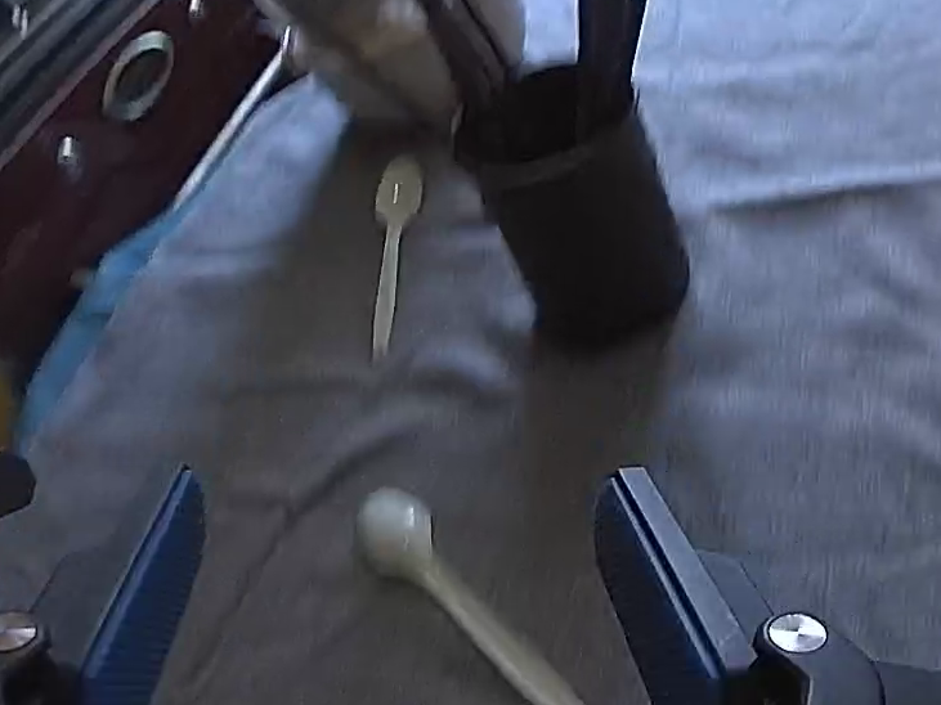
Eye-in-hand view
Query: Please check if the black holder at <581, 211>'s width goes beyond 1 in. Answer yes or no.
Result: Yes
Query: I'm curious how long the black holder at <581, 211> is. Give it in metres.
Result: 0.120 m
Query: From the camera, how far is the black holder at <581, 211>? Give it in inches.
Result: 11.3 in
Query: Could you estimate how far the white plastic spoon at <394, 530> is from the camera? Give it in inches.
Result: 12.3 in
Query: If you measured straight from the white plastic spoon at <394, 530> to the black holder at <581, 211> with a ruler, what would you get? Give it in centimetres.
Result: 14.8 cm
